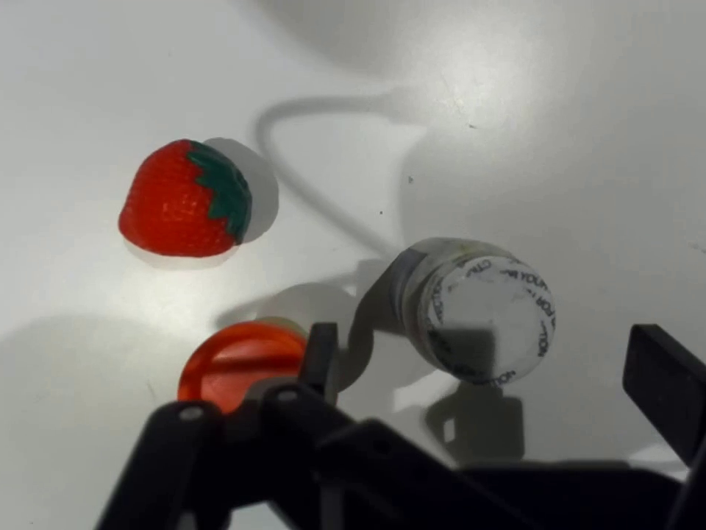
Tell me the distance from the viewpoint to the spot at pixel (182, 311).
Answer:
Around 237 millimeters.
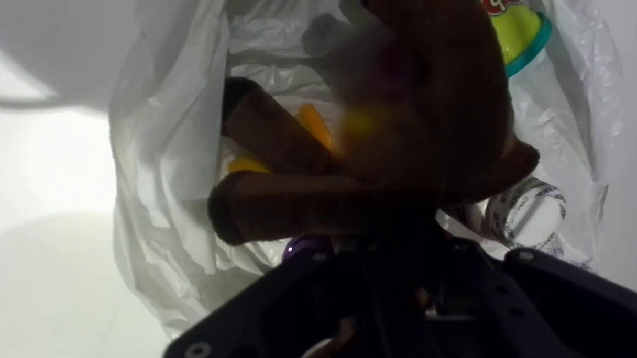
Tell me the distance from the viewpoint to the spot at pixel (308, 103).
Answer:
Around 214 millimeters.
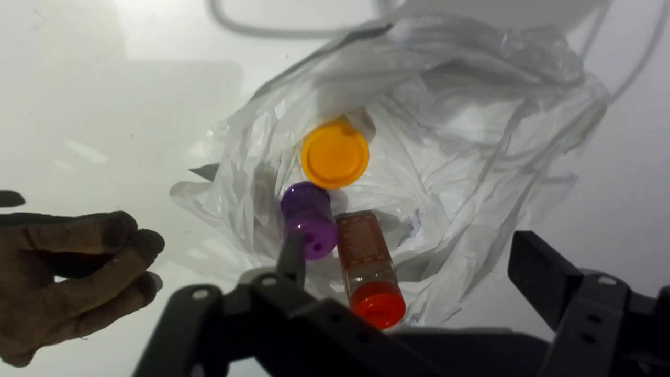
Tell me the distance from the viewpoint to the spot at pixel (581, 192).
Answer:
Around 412 millimeters.
